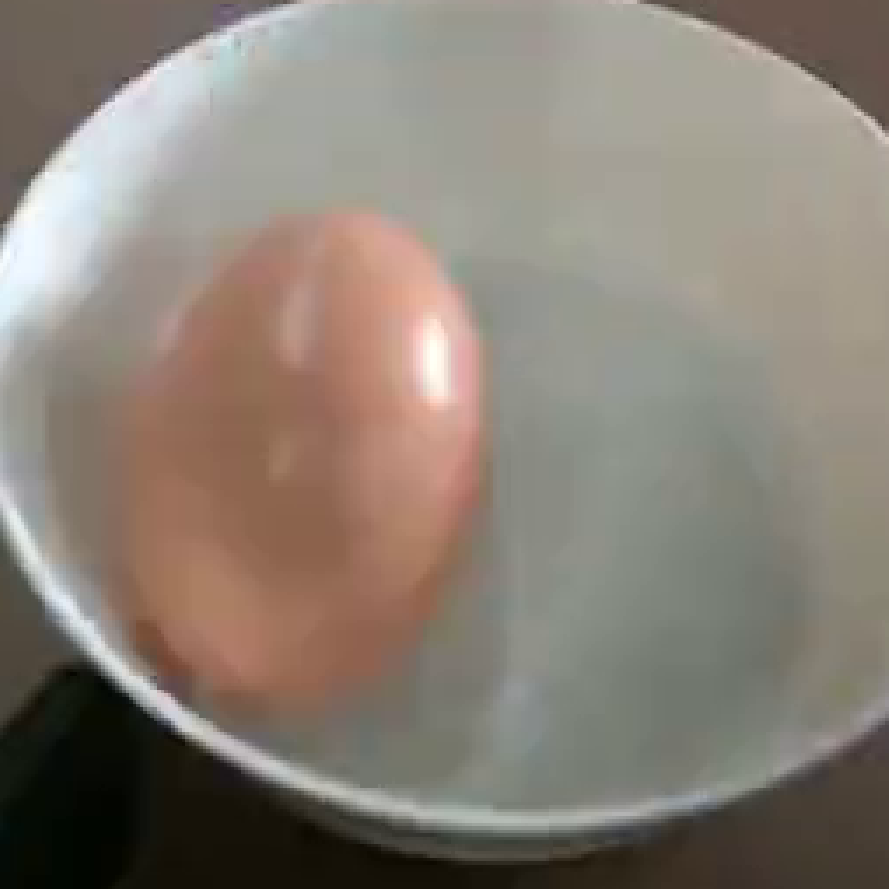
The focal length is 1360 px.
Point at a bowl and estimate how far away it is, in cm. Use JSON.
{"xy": [866, 267], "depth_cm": 18.4}
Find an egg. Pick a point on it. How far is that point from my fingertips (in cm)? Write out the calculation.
Where the fingertips would meet: pixel (539, 687), depth ≈ 15.6 cm
Egg: pixel (302, 449), depth ≈ 14.7 cm
Ahead = object depth - fingertip depth = 14.7 - 15.6 = -0.9 cm
Right of the fingertips ≈ -2.5 cm
Down from the fingertips ≈ -2.9 cm
Straight-line distance = √(ahead² + right² + down²) = √((-0.9)² + (-2.5)² + (-2.9)²) = 3.9 cm
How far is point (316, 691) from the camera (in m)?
0.150
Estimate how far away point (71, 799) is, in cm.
12.4
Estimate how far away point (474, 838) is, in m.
0.125
